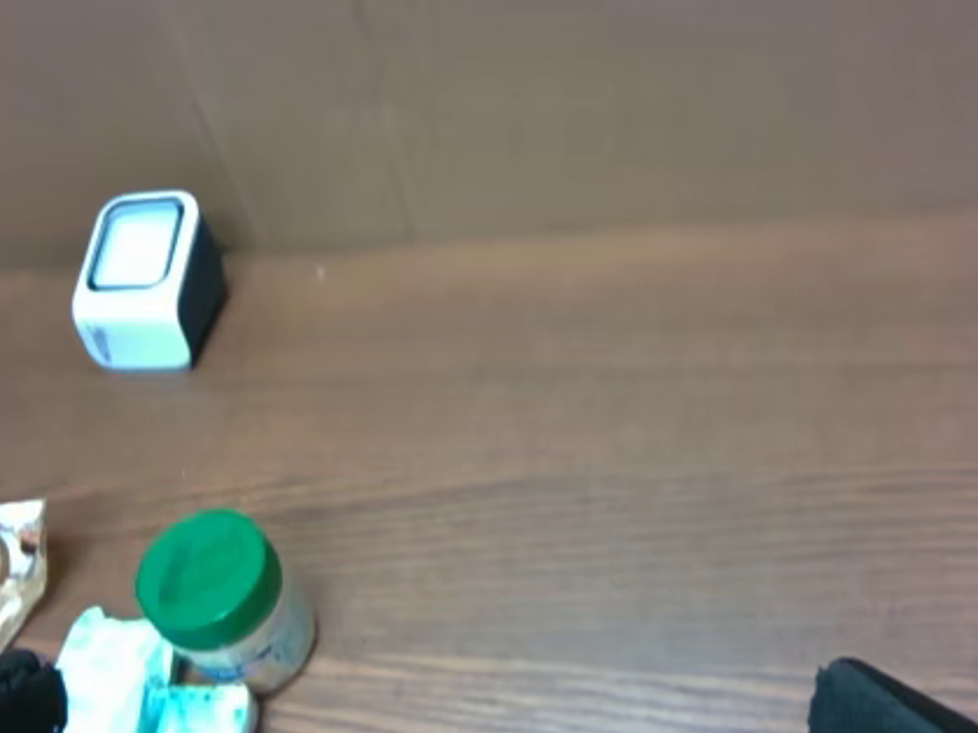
Q1. I'm aiming for the jar at <227, 608>: left or right from here?
A1. Left.

Q2. Does the TCP fall short of the jar at <227, 608> after 0.1 m along its heading? (Y/N)
A2. Y.

